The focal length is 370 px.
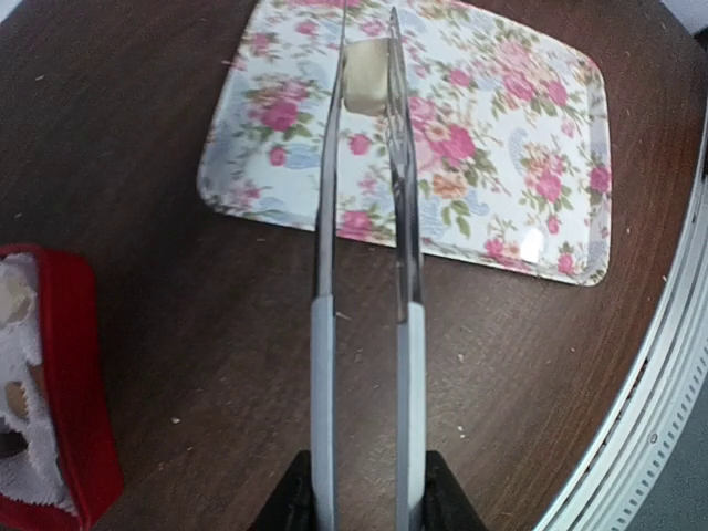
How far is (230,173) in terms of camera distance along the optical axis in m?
0.221

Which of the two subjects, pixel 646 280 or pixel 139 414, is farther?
pixel 646 280

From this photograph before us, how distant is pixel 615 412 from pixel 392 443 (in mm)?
203

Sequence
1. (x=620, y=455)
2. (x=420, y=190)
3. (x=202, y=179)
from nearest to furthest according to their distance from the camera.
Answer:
1. (x=202, y=179)
2. (x=420, y=190)
3. (x=620, y=455)

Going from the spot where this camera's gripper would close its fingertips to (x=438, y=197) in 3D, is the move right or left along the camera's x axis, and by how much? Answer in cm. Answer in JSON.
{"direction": "right", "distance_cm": 4.8}

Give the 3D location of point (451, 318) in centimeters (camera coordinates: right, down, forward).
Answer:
(5.8, 2.7, 24.1)

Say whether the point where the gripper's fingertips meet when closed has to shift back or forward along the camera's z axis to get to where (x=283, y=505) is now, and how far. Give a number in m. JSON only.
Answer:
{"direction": "back", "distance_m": 0.027}

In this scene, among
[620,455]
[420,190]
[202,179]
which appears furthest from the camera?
[620,455]

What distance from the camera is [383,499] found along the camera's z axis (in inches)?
9.00

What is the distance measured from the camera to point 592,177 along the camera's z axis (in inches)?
10.27

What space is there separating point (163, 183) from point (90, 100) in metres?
0.106

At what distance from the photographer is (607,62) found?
0.281 metres

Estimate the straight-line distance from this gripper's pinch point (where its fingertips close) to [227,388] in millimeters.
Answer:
154

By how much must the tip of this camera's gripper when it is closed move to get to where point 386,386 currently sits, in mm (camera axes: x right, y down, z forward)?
(14, 18, 140)

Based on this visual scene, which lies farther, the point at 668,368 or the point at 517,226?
the point at 668,368

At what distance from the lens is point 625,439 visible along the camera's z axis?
0.857 feet

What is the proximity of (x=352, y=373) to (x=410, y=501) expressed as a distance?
0.538 ft

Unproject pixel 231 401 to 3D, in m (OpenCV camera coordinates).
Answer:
(-0.084, 0.079, 0.218)

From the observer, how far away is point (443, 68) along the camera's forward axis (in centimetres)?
24.6

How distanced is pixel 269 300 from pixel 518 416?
195 mm

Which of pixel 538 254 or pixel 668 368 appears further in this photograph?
pixel 668 368

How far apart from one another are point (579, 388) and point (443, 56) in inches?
11.05

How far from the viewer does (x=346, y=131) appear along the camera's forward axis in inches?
9.17

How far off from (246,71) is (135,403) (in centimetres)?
23.8

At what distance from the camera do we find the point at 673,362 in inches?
10.75

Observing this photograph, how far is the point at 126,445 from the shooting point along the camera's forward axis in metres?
0.205

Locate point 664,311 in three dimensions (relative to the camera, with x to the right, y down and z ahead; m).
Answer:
(0.285, 0.033, 0.274)
